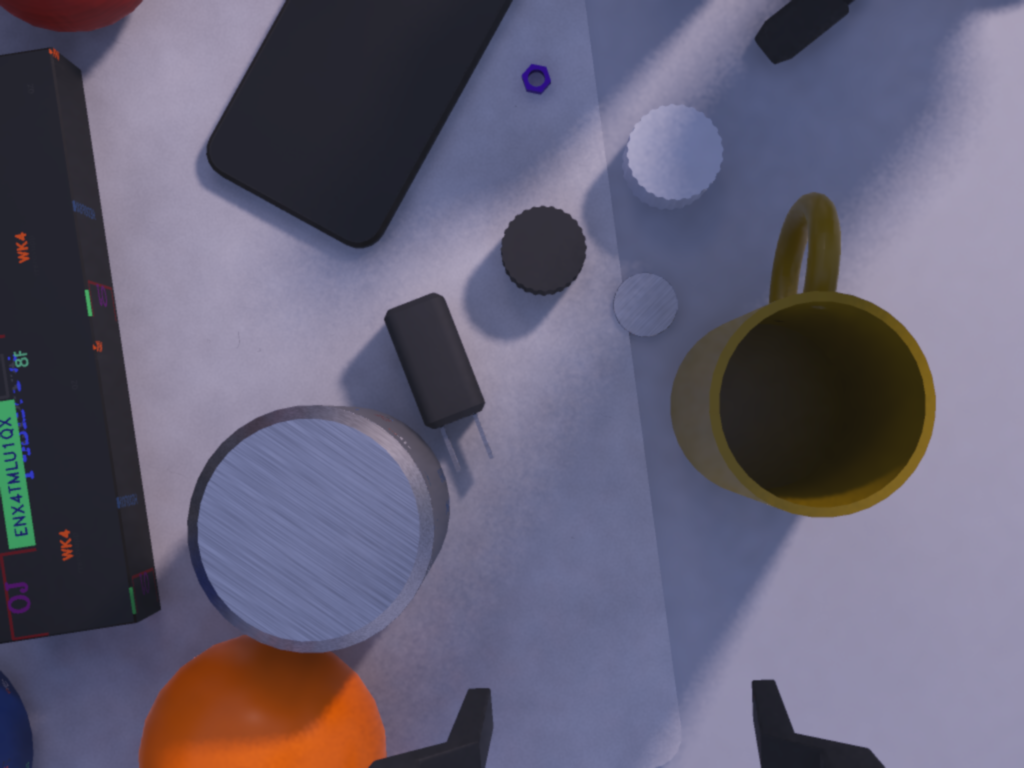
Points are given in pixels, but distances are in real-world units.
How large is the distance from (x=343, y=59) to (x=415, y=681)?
9.06 inches

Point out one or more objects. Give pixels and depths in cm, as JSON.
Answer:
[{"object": "can", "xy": [317, 525], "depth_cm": 44.6}, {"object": "nut", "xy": [540, 70], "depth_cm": 55.4}]

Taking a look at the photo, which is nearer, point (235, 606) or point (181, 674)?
point (235, 606)

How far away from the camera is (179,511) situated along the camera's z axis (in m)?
0.556

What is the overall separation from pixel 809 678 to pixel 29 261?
317 millimetres

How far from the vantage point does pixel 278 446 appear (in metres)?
0.446

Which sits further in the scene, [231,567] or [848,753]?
[231,567]

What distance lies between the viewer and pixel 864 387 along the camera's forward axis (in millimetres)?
518

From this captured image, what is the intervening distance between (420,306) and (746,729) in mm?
197

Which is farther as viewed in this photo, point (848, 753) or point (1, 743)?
point (1, 743)

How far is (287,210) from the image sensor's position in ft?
1.807

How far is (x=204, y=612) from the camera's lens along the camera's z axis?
1.821 feet

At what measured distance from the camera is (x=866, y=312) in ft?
1.460

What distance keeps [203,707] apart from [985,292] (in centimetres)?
31.6

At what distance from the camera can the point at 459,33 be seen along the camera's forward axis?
55.1 centimetres

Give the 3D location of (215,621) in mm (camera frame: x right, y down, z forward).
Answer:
(-109, 88, 555)

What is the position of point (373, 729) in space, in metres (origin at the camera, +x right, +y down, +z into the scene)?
(-0.047, 0.116, 0.506)

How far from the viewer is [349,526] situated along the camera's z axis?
0.446 m
